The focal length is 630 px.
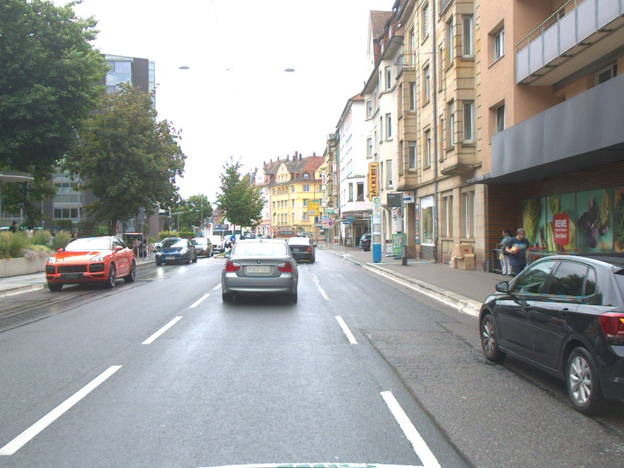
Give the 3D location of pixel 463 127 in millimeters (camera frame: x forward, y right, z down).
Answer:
(25351, 6047, -4059)

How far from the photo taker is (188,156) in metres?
46.2

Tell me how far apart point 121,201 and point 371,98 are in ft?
77.6

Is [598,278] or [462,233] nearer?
[598,278]

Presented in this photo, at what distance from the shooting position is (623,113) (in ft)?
41.5

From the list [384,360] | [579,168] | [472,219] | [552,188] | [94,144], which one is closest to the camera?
[384,360]

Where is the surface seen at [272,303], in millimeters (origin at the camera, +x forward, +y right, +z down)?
(14072, -886, 1485)

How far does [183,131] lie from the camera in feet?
174

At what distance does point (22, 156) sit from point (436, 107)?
84.4 feet

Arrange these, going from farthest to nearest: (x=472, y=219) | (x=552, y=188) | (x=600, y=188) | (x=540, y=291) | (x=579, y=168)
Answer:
(x=472, y=219) > (x=552, y=188) > (x=579, y=168) > (x=600, y=188) > (x=540, y=291)

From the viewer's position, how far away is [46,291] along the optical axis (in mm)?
19784

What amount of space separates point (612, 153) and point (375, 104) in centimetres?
3971

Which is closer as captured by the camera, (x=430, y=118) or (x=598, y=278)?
(x=598, y=278)

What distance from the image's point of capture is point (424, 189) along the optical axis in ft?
114

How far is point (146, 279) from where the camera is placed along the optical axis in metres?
23.1

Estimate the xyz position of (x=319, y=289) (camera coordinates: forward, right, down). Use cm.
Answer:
(1752, 20, 149)

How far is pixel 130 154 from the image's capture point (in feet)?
141

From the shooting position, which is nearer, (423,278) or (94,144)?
(423,278)

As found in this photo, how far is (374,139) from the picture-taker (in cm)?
5369

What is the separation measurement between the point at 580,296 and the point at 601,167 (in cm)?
1258

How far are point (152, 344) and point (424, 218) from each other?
28747 millimetres

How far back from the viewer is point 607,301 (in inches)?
229

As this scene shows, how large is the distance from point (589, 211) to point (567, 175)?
1.79m
